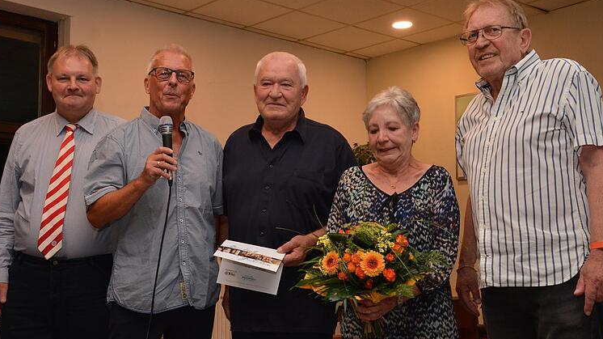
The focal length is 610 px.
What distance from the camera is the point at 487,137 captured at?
209 cm

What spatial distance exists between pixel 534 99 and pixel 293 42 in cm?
462

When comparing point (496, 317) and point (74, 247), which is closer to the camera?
point (496, 317)

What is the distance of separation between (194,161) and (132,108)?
293 centimetres

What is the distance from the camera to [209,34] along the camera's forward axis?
5.71 meters

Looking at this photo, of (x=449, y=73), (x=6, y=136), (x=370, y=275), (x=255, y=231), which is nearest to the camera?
(x=370, y=275)

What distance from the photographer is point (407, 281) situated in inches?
76.0

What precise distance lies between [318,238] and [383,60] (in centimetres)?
501

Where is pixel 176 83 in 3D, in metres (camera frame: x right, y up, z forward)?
(-0.48, 0.33, 2.37)

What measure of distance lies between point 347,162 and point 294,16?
333 cm

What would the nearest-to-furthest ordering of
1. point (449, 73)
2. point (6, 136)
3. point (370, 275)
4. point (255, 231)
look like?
point (370, 275) < point (255, 231) < point (6, 136) < point (449, 73)

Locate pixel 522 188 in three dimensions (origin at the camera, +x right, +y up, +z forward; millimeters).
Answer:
(704, -59, 1961)

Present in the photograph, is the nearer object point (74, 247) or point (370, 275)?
point (370, 275)

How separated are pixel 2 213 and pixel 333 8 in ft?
11.3

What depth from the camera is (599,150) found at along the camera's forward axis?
74.9 inches

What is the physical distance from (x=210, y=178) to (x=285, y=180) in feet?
1.02

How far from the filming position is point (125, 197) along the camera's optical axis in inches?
84.6

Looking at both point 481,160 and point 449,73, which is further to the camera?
point 449,73

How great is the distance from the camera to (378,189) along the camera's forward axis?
2.18 metres

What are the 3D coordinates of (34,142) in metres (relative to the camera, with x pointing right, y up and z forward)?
(-1.17, 0.12, 2.69)

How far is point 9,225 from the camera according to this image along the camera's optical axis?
2.70m

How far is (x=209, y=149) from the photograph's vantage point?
2.51 meters

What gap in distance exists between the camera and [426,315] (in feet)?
6.82
